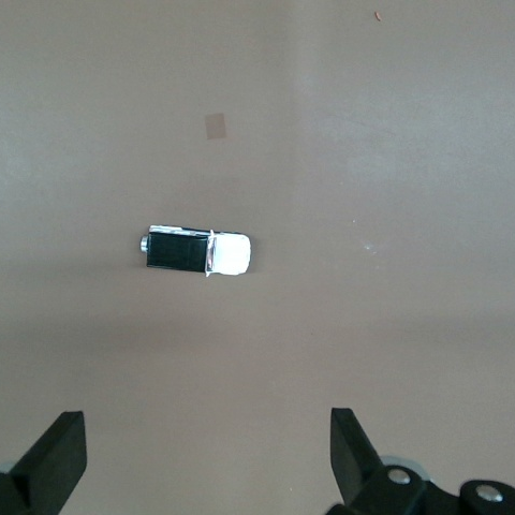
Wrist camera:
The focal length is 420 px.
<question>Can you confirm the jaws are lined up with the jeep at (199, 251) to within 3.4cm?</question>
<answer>no</answer>
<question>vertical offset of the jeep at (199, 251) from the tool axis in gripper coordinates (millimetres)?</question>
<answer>up: 45mm</answer>
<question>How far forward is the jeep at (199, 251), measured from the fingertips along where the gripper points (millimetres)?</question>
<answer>~341mm</answer>
